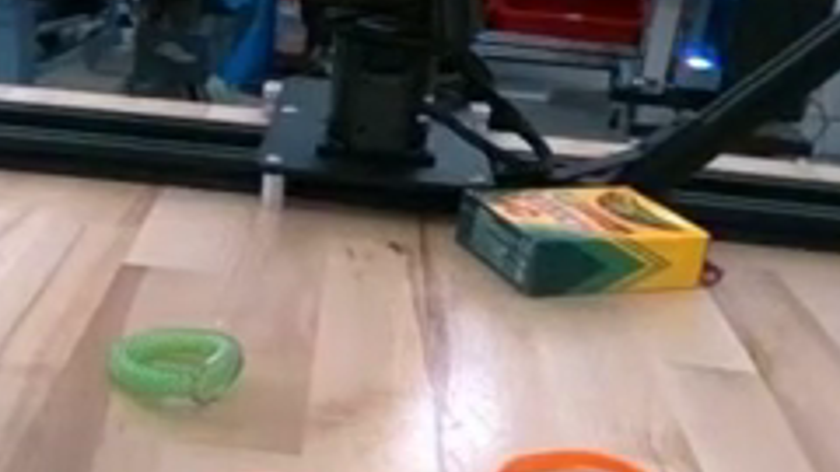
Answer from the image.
<question>To reach the green coil, which vertical direction in the picture must the box @ (572, 242) travel? Return JSON.</question>
<answer>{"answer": "down"}</answer>
<question>Horizontal direction for moving the box @ (572, 242) to the green coil? (left/right)
Return JSON.</question>
<answer>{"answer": "left"}</answer>
